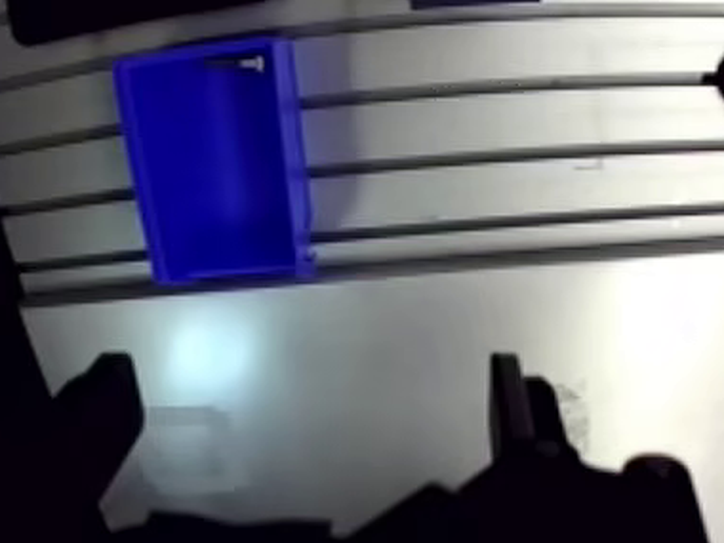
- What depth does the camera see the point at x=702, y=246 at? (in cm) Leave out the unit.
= 51.1
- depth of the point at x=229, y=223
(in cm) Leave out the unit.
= 53.6
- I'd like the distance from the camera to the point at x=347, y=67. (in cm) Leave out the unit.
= 48.0
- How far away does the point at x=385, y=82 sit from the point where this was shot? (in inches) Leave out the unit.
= 19.0
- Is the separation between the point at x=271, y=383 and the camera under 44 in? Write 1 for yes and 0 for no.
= 1
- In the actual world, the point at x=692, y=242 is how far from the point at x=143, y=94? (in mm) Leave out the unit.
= 405
